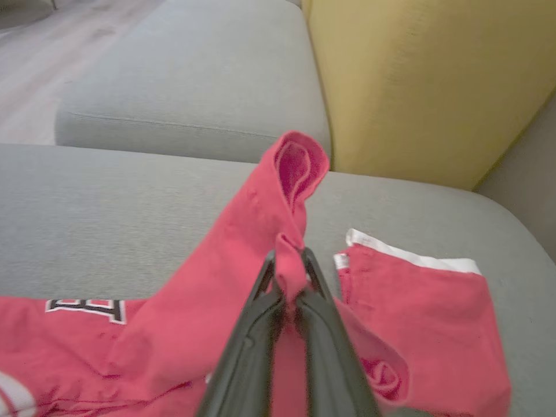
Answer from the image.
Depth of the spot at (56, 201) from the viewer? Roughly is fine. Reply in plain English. The depth is 329 millimetres.
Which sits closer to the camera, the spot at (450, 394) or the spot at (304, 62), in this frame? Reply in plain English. It looks like the spot at (450, 394) is nearer.
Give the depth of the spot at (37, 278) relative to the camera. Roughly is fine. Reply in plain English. About 262 millimetres from the camera.
